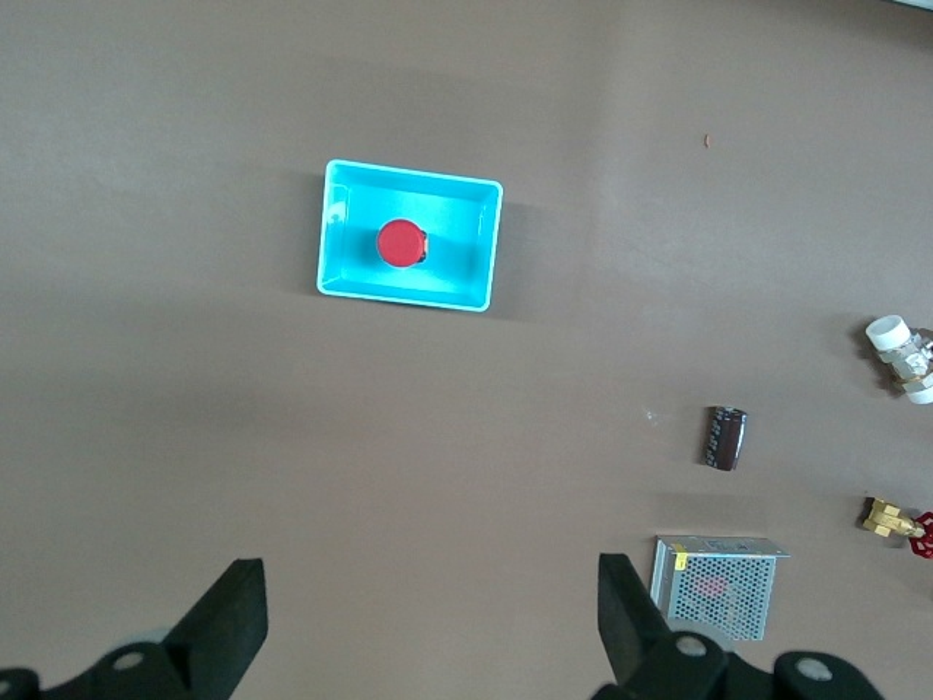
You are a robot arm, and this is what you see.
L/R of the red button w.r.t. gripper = Left.
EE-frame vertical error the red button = 5 in up.
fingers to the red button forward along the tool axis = 12 in.
